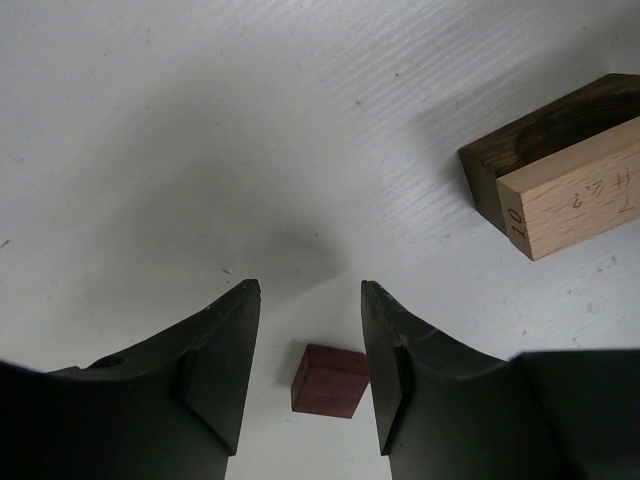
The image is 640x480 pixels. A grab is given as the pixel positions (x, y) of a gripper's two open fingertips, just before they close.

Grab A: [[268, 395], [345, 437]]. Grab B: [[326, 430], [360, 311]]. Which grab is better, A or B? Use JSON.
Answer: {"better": "B", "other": "slips"}

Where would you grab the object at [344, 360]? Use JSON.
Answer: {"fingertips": [[273, 367], [378, 382]]}

